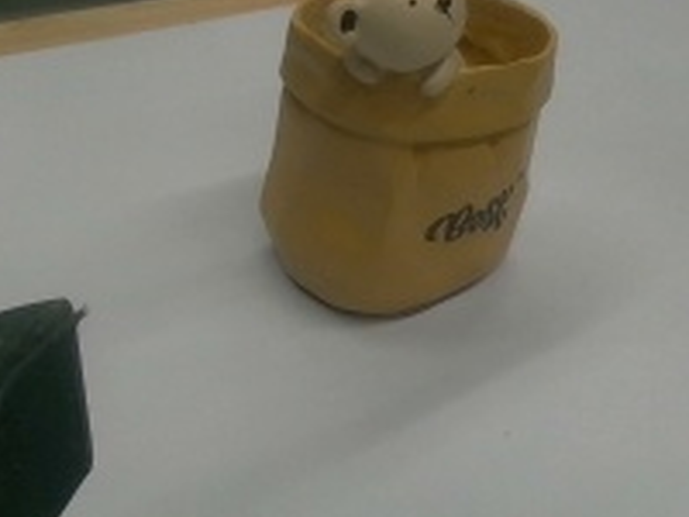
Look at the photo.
Which is nearer in depth, the spot at (122,129) or the little pale bear at (397,5)?
=> the little pale bear at (397,5)
Between the spot at (25,346) and the little pale bear at (397,5), what's the distance?
=> 4.7 inches
Find the distance between the spot at (25,346) and the camera.
=> 3.0 inches
Depth of the spot at (632,277) from the viewer?
=> 9.9 inches
